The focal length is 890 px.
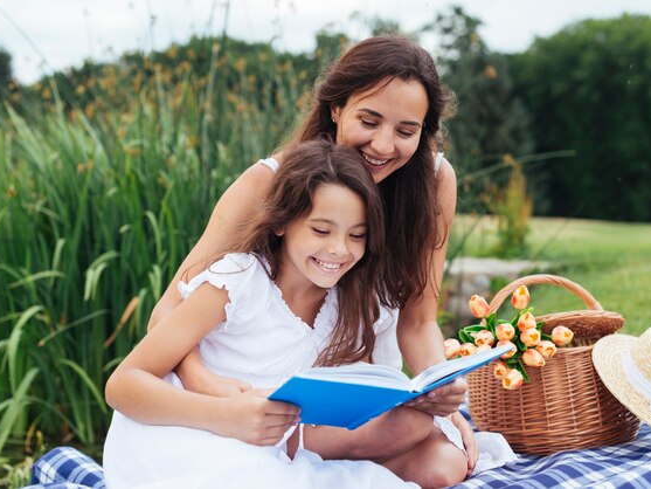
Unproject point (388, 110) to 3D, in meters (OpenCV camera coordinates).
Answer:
(0.18, -0.39, 2.58)

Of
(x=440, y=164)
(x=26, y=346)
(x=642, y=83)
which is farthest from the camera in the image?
(x=642, y=83)

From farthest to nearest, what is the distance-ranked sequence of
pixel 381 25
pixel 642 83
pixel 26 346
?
pixel 642 83 → pixel 381 25 → pixel 26 346

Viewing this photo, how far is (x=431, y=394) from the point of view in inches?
88.7

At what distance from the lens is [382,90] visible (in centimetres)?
258

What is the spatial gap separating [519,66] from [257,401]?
11784 mm

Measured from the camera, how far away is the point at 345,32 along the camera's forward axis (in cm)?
485

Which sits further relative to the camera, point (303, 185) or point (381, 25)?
point (381, 25)

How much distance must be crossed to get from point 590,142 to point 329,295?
1002cm

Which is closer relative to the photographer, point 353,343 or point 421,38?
point 353,343

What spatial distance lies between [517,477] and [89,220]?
237cm

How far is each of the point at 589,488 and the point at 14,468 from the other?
231 cm

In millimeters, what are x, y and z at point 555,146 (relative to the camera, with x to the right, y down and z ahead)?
(3199, -1356, 12391)

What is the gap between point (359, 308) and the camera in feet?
8.37

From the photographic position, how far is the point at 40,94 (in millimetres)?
6449

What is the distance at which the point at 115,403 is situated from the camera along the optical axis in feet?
7.54

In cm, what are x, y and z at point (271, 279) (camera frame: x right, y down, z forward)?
(-15, 10, 250)

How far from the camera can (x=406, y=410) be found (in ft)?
7.83

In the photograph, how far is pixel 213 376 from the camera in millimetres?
2319

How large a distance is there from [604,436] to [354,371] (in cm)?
125

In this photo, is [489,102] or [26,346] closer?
[26,346]

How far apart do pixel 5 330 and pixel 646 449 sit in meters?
2.80

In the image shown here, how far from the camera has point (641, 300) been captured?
243 inches
